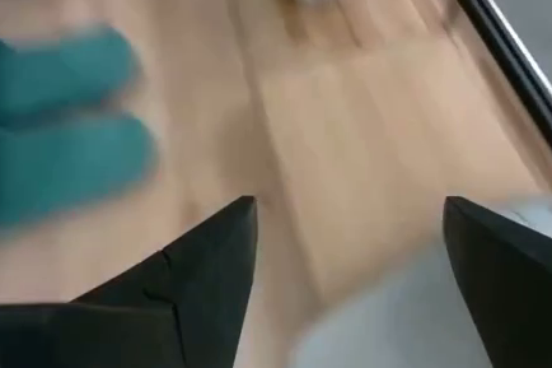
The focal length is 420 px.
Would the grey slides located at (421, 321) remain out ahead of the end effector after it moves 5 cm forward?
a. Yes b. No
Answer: a
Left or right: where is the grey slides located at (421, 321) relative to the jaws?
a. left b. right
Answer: b
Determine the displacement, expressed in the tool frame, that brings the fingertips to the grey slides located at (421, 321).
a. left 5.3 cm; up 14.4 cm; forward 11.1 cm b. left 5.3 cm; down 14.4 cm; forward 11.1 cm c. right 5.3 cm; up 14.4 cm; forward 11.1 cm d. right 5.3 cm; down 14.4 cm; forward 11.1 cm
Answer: d
